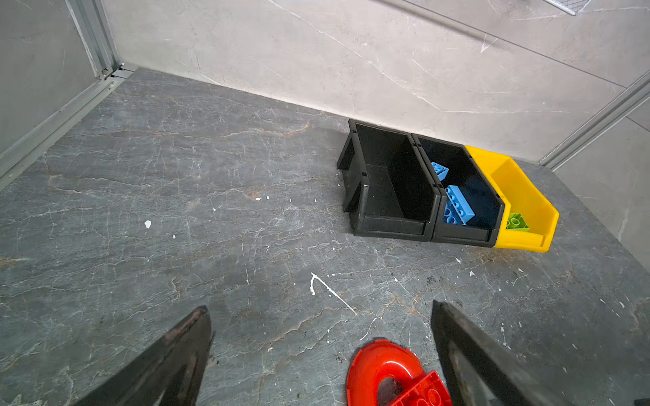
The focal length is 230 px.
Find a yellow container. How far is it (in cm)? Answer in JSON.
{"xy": [524, 200], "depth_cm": 43.1}
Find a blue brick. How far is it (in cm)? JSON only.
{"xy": [461, 206], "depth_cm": 39.7}
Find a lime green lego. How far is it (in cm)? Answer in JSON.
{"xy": [518, 224], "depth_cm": 40.0}
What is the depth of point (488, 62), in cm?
51.7
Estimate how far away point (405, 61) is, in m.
0.505
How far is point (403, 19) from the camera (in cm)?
45.1
